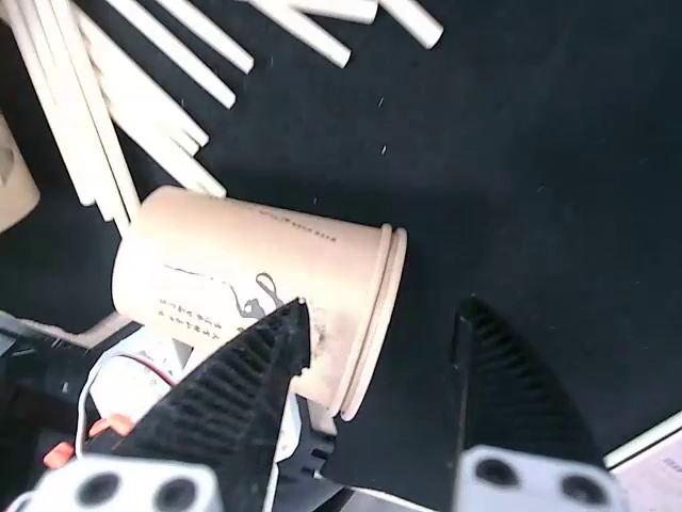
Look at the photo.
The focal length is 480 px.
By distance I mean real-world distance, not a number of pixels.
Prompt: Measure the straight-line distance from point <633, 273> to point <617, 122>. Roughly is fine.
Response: 66 millimeters

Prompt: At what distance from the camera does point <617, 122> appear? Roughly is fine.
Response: 181 millimeters

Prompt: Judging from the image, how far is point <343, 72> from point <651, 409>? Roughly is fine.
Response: 217 millimeters

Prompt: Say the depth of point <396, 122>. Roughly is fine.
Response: 186 millimeters

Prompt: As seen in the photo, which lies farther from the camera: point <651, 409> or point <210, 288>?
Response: Point <651, 409>

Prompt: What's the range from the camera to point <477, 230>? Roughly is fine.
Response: 202 millimeters

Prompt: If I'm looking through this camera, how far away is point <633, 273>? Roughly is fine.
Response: 206 millimeters

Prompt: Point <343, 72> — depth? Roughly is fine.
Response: 180 millimeters

